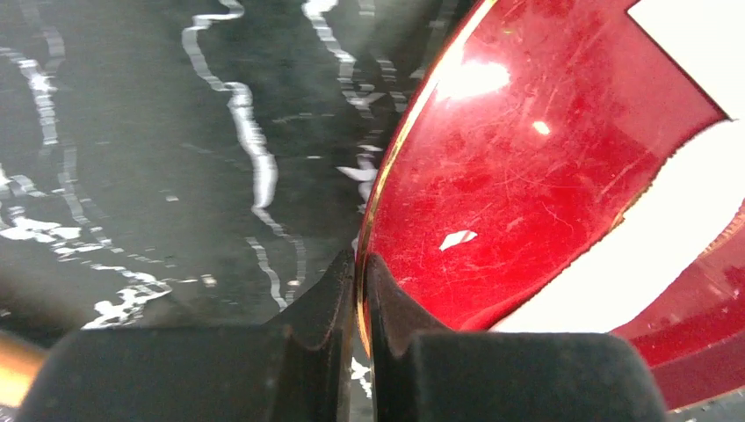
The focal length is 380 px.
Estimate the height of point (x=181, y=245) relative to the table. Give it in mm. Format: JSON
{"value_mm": 0}
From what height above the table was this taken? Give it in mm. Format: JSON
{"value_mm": 121}
